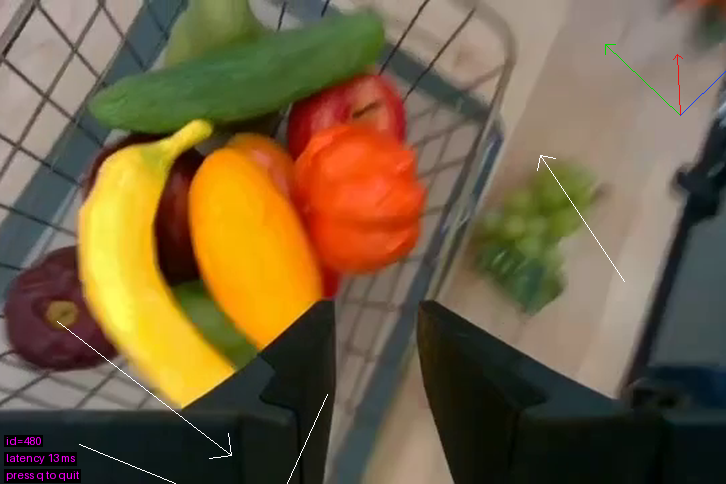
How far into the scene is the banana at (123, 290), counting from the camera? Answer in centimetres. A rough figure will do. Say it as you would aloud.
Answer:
Nineteen centimetres.
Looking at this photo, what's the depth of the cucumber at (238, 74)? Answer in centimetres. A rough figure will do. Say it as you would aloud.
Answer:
Twenty-three centimetres.
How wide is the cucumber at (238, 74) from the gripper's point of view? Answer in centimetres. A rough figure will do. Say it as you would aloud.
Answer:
Four centimetres.
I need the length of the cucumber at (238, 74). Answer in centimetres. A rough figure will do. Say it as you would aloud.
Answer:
Sixteen centimetres.
